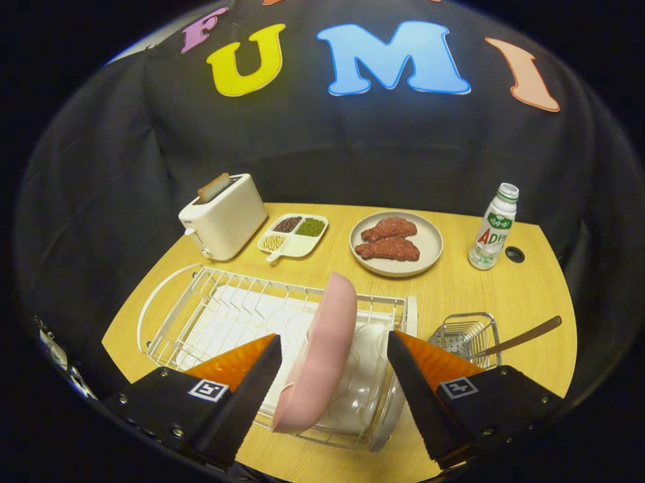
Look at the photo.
How much is the distance from the cream toaster near (226, 218) to the wooden table near (505, 296) (cm)?
62.0
If you measured from the camera, would the beige plate near (418, 225) or the wooden table near (505, 296) be closer?
wooden table
depth of the cream toaster near (226, 218)
Use cm.
48.4
What's the straight distance from the beige plate near (418, 225) over to the white bottle near (493, 228) (cm)?
20.4
